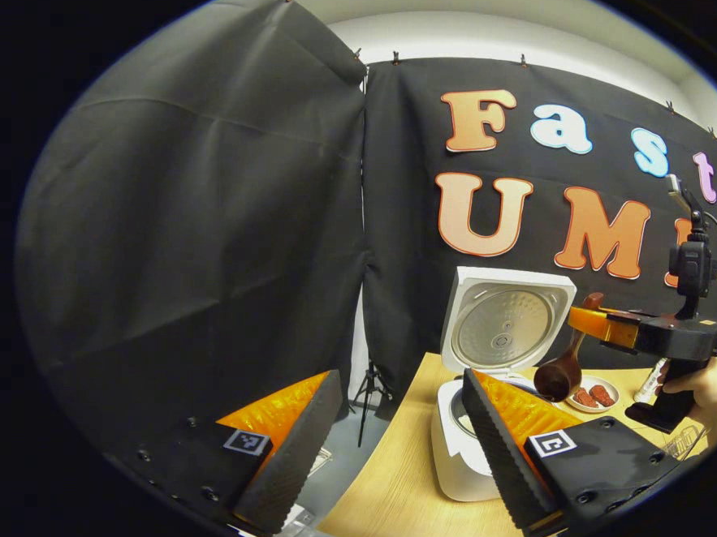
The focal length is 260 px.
dist the wooden spoon at (563, 372) to the rice cooker at (460, 461):
7.8 inches
dist point (221, 212) to point (278, 131):
11.1 inches
dist point (580, 105) to point (440, 161):
25.9 inches
